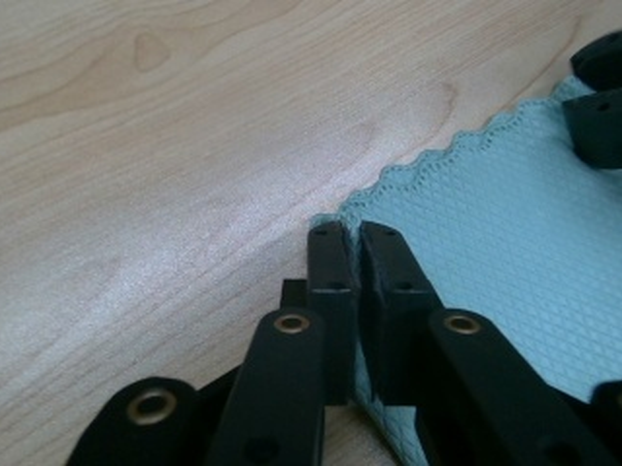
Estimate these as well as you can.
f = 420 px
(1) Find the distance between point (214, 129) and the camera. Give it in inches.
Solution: 4.9 inches
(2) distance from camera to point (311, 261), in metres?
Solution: 0.085 metres
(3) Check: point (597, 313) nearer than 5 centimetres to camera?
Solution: no
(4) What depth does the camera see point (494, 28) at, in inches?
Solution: 5.9 inches
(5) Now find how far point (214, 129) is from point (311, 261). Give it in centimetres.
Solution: 6.2 centimetres
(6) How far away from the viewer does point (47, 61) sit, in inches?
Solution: 5.0 inches
